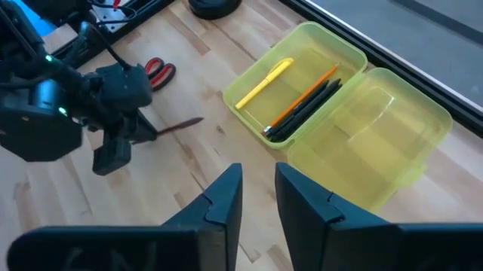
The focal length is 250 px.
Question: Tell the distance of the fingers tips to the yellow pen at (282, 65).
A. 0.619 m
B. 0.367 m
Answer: B

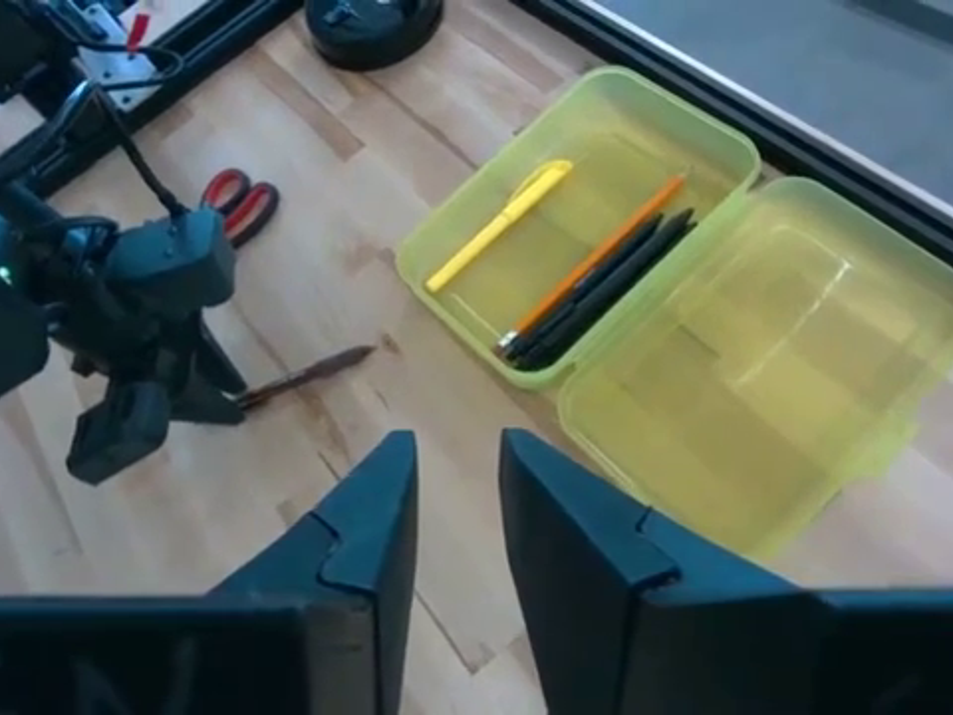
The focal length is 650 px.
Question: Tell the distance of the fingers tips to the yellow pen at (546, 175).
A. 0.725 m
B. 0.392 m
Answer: B

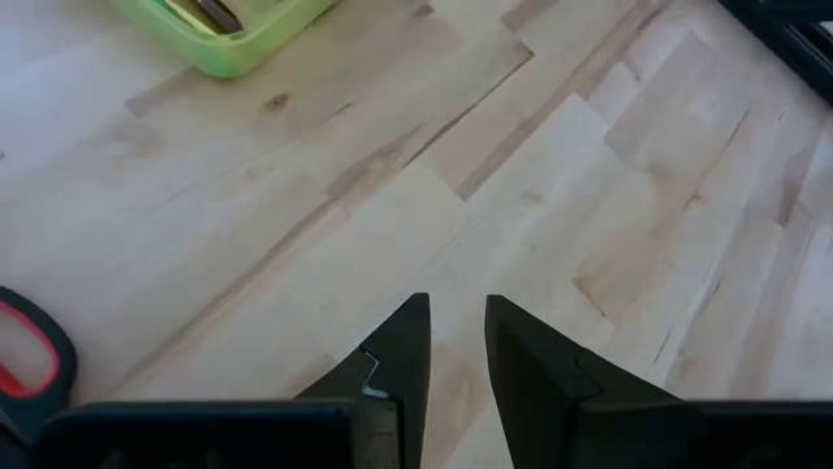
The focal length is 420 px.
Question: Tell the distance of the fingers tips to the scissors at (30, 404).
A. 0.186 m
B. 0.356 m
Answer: A

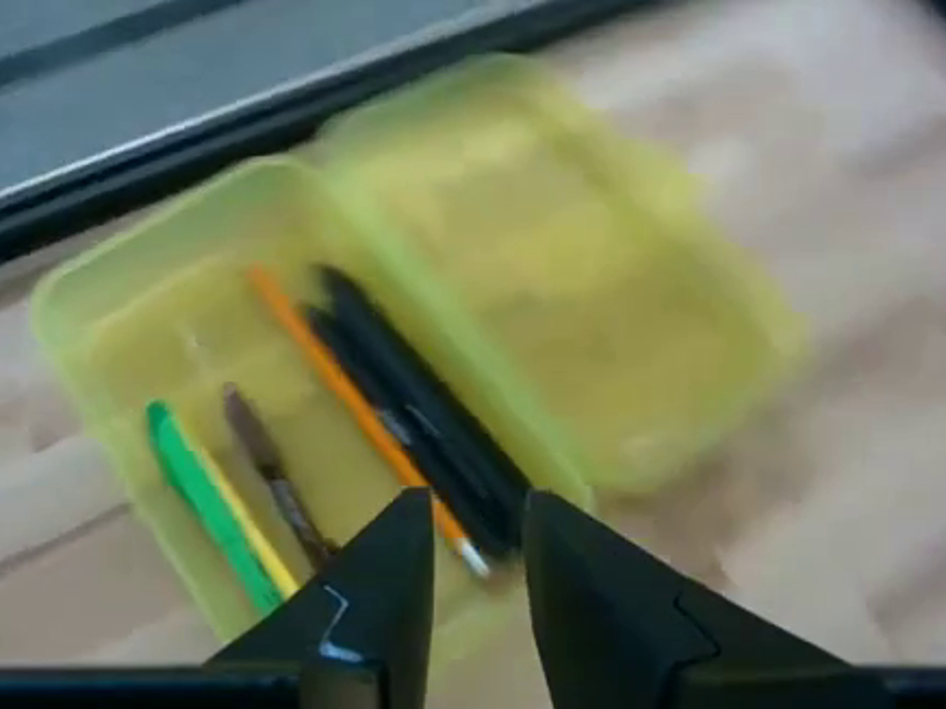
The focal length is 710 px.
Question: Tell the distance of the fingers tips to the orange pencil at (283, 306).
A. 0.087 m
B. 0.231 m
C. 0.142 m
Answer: B

